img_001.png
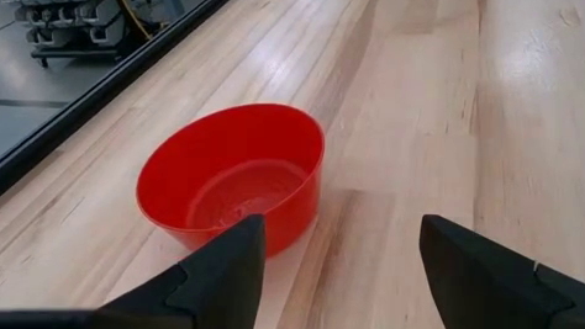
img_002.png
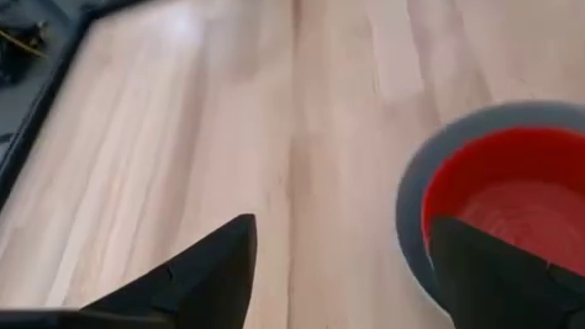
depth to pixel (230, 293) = 3.3 in
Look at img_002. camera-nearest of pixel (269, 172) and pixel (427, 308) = pixel (427, 308)
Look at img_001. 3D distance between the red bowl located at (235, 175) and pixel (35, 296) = 5.9 in
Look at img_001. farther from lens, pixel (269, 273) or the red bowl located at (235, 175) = the red bowl located at (235, 175)
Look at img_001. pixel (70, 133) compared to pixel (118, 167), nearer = pixel (118, 167)
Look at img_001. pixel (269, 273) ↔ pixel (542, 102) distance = 9.6 in
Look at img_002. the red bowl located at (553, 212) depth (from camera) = 9.0 in
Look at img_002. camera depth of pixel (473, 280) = 3.2 in
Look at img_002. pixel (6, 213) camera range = 19.0 in
